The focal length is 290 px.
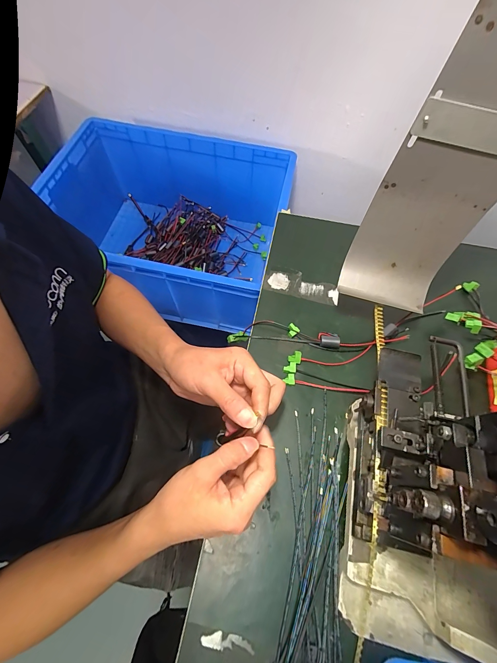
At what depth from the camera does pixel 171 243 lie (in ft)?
2.54

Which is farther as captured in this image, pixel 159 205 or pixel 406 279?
pixel 159 205

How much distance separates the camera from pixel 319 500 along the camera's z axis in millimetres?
350

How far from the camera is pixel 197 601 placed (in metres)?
0.31

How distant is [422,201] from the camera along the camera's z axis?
32.4 cm

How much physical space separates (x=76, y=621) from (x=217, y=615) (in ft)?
3.93

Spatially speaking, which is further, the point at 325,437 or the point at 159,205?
the point at 159,205

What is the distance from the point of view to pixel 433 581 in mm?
293

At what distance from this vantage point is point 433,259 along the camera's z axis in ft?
1.22

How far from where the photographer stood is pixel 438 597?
0.29 metres

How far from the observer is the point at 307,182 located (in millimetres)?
808

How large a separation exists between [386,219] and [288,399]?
10.36 inches

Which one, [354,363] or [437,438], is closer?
[437,438]

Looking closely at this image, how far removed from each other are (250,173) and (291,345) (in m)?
0.54

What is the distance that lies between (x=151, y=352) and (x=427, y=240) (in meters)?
0.37

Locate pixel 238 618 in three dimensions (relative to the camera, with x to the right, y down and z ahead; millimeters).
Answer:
(-11, 304, 305)

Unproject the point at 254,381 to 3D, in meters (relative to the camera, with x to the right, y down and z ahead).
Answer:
(0.006, 0.052, 0.305)

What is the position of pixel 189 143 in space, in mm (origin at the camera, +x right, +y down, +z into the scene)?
(-145, -463, 709)

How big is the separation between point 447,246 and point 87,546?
52.1 cm

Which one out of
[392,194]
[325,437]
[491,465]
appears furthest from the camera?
[325,437]

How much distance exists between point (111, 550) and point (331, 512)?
23.9 centimetres

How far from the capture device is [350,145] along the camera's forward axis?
68.4 cm

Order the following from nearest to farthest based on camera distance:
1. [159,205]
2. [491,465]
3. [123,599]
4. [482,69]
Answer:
[491,465] < [482,69] < [159,205] < [123,599]
